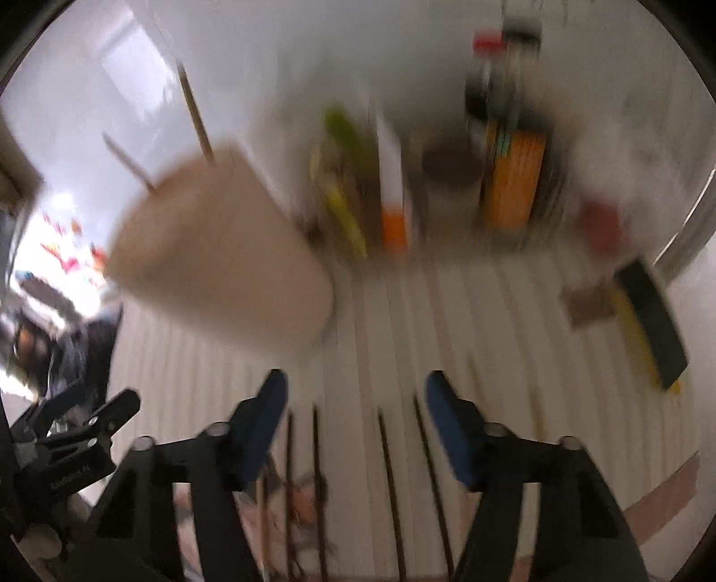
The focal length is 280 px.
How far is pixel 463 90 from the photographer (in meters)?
0.219

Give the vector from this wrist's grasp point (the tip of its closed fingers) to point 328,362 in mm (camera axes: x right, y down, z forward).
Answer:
(-33, 18, 136)

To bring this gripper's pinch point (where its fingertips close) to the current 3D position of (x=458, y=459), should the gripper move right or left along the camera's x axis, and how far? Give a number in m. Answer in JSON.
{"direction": "right", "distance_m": 0.030}

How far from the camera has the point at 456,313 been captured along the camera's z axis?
0.252m

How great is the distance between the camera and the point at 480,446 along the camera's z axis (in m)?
0.070

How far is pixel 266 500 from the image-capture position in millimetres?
217

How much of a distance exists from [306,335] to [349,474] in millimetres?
140

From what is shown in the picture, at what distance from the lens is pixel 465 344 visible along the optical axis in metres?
0.238

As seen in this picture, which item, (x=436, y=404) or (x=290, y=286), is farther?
(x=290, y=286)

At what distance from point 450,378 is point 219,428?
0.199m

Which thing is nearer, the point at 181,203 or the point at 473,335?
the point at 181,203

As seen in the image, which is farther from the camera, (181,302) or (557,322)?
(557,322)

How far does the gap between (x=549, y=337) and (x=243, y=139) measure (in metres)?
0.388

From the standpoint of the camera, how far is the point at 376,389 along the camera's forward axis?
24.3 cm

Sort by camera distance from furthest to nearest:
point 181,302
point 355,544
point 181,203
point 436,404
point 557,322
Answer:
point 557,322 → point 355,544 → point 181,302 → point 181,203 → point 436,404

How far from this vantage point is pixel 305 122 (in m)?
0.254

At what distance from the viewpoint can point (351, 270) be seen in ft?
0.988

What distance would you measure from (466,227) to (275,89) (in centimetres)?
24.4

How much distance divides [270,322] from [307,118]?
0.731 ft

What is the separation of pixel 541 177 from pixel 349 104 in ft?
0.679

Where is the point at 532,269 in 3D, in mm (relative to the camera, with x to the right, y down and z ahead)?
(178, -39, 247)

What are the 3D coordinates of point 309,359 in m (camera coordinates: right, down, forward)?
(-0.052, 0.053, 0.272)

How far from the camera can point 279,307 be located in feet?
0.743

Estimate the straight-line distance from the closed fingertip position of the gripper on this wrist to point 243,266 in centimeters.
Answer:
11.7

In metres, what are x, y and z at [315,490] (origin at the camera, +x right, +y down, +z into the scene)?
(-0.042, 0.171, 0.214)

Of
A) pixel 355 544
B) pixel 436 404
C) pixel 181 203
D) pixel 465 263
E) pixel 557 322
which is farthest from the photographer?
pixel 465 263

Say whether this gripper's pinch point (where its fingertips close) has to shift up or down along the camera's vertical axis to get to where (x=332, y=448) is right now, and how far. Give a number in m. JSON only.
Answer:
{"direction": "down", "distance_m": 0.093}
